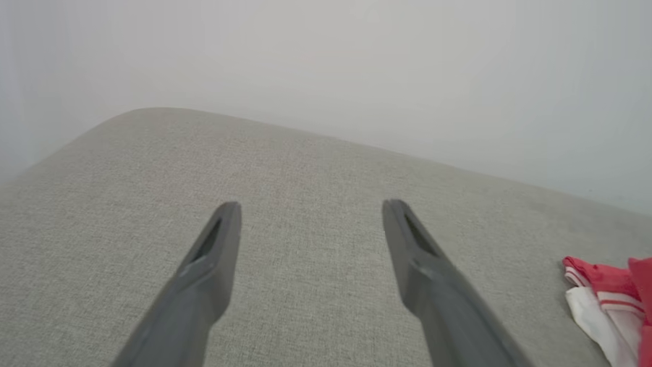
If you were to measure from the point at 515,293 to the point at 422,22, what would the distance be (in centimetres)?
44.1

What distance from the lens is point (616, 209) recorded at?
19.86 inches

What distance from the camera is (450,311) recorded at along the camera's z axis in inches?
2.78

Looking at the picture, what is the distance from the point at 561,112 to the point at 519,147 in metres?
0.093

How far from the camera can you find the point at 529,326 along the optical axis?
0.279 m

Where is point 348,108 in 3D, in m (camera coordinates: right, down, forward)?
(0.041, -0.139, 0.654)

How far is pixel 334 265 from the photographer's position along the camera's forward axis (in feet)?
0.950

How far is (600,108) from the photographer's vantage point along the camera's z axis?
643 millimetres

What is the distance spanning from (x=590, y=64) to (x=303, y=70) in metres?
0.492

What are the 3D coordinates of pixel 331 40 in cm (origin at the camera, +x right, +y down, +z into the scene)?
(0.9, -24.3, 59.1)

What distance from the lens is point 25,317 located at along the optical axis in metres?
0.210

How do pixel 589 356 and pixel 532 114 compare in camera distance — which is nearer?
pixel 589 356

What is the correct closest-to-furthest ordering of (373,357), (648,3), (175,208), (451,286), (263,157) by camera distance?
(451,286)
(373,357)
(175,208)
(263,157)
(648,3)

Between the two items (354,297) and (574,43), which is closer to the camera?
(354,297)

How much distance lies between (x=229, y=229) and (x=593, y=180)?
840mm

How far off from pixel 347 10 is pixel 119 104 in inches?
18.25

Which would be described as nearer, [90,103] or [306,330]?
[306,330]

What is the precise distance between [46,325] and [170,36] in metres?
0.525

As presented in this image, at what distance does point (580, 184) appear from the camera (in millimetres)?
727

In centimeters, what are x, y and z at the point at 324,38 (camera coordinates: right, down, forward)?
(-0.3, -24.6, 58.8)

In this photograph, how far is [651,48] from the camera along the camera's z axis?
0.580m

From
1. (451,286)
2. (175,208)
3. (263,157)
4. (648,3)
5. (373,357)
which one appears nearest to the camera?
(451,286)

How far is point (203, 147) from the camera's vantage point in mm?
414
